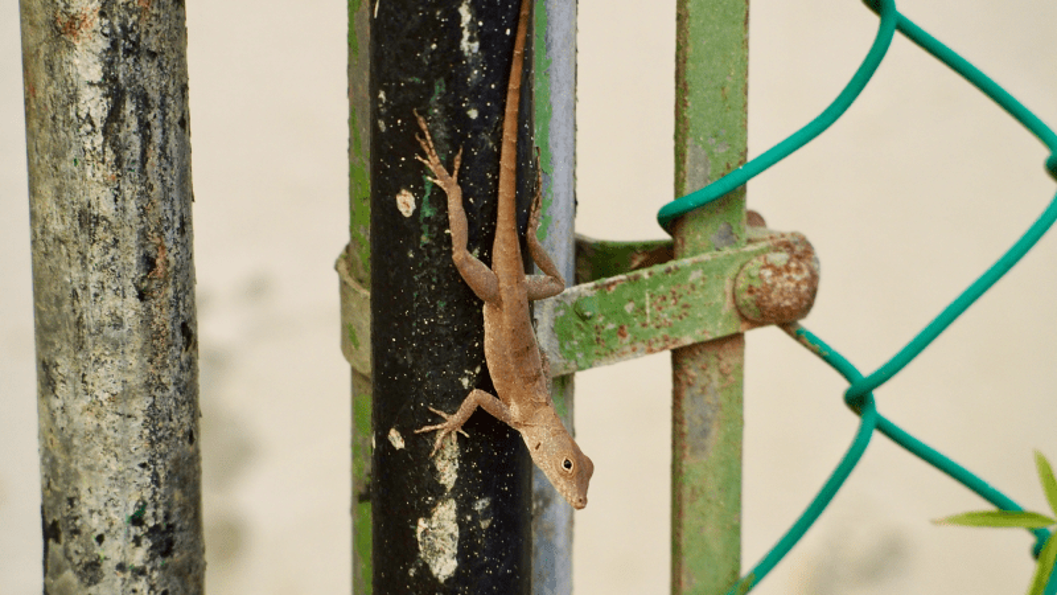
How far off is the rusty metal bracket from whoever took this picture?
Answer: 39.1 cm
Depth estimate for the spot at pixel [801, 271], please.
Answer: 39.9 cm
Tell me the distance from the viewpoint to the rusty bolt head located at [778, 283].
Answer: 39.4 cm
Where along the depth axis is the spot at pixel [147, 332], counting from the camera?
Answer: 36.3 cm
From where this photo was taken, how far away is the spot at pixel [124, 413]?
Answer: 36.3 cm
